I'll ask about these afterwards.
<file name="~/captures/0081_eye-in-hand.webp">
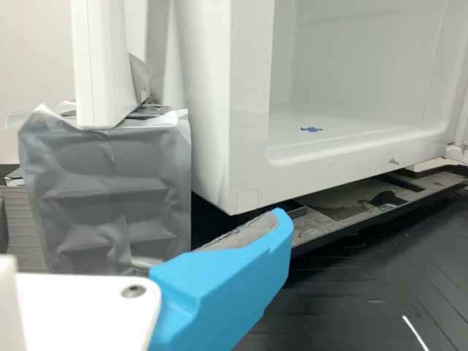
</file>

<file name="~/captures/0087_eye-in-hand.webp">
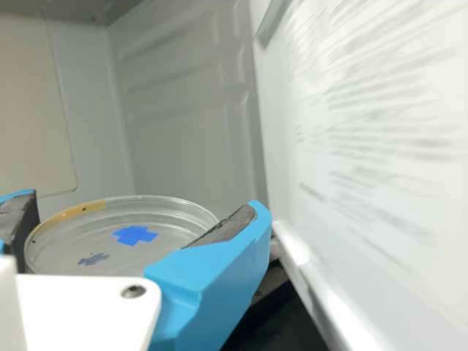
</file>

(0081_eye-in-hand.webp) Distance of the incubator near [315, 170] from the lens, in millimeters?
264
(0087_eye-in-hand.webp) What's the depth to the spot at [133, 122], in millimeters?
493
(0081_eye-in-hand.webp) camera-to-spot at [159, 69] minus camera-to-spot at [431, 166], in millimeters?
-105
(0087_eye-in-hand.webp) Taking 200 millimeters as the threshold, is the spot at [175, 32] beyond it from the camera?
yes
